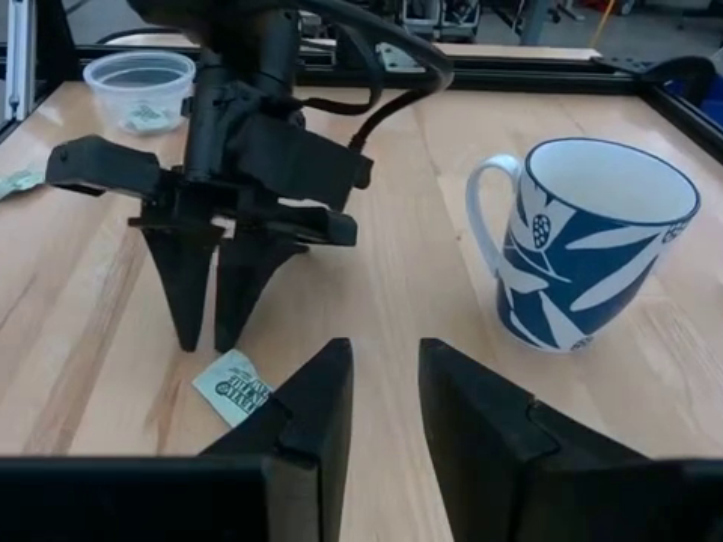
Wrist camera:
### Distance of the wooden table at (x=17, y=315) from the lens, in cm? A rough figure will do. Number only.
29

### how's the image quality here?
It's fairly well lit but a bit soft and low-res.

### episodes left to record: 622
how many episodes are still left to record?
622 episodes

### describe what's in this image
Two black robot grippers are over a wooden table, one with its fingers just above a small printed packet, with a patterned mug to the right and a clear plastic tub at the back left.

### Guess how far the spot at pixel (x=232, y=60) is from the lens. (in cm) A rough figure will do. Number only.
25

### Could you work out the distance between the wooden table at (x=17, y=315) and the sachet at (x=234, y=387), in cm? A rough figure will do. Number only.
15

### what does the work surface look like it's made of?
It looks like light-coloured wood.

